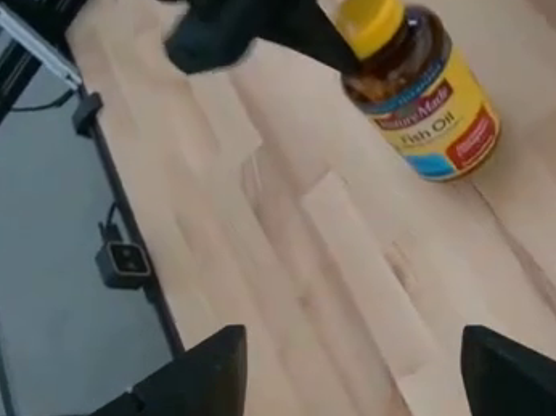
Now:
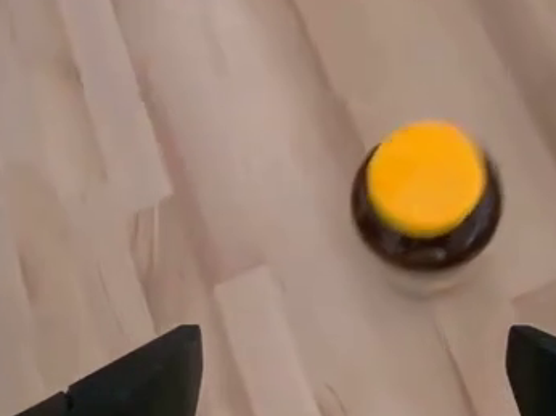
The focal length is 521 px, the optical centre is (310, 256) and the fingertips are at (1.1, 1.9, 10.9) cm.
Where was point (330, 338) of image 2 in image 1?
[386, 208]
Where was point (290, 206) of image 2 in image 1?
[340, 122]
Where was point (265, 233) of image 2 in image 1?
[326, 148]
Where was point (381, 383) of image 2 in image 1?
[431, 231]
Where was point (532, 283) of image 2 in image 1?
[539, 115]
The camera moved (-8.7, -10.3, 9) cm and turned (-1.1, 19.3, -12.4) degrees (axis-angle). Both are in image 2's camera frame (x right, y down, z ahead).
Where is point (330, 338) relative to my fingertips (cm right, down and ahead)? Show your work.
In image 1: (386, 208)
Lens distortion: small
Corrected for the turn = (386, 208) rotated by (1.1, -19.3, 12.4) degrees = (220, 196)
Disparity in y = 196 - 338 = -142 px
Pixels from centre = 196 - 256 = -60 px
Depth = (focal length * move down - pixels from centre * move ahead) / disparity = (521 * (-10.3) - (-60) * 9) / (-142) = (-5366.3 - (-540)) / (-142) = -4826.3 / (-142) = 34.0 cm
Right of the camera = (x - centre x) * depth / focal length = (330 - 310) * 34.0 / 521 = 1.3 cm
Down from the camera = (y - centre y) * depth / focal length = (338 - 256) * 34.0 / 521 = 5.4 cm
Offset = (right, down, depth) - fingertips = (1.3, 5.4, 34.0) - (1.1, 1.9, 10.9) = (0.2, 3.5, 23.1) cm
If I closed now, would that point be between the fingertips? no
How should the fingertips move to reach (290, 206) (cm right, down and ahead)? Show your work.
In image 1: (340, 122)
Lens distortion: small
Corrected for the turn = (340, 122) rotated by (1.1, -19.3, 12.4) degrees = (193, 98)
Disparity in y = 98 - 206 = -108 px
Pixels from centre = 98 - 256 = -158 px
Depth = (focal length * move down - pixels from centre * move ahead) / disparity = (521 * (-10.3) - (-158) * 9) / (-108) = (-5366.3 - (-1422)) / (-108) = -3944.3 / (-108) = 36.5 cm
Right of the camera = (x - centre x) * depth / focal length = (290 - 310) * 36.5 / 521 = -1.4 cm
Down from the camera = (y - centre y) * depth / focal length = (206 - 256) * 36.5 / 521 = -3.5 cm
Offset = (right, down, depth) - fingertips = (-1.4, -3.5, 36.5) - (1.1, 1.9, 10.9) = (-2.5, -5.4, 25.6) cm
If I closed now, would that point be between the fingertips? no
